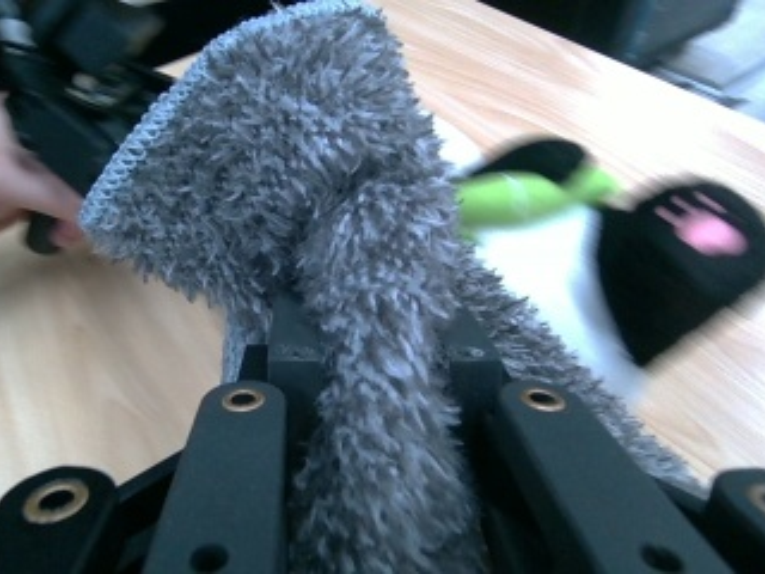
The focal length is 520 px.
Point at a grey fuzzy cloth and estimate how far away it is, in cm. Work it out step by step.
Position in the image: (273, 190)
Edges: (189, 72), (472, 495)
Apparent size = √((472 − 189)² + (495 − 72)²) = 509 px
Real size ≈ 8.6 cm
Depth = focal length × real size / apparent size = 520 × 8.6 / 509 = 8.8 cm
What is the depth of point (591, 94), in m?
0.408
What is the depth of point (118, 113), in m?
0.237
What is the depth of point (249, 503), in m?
0.054
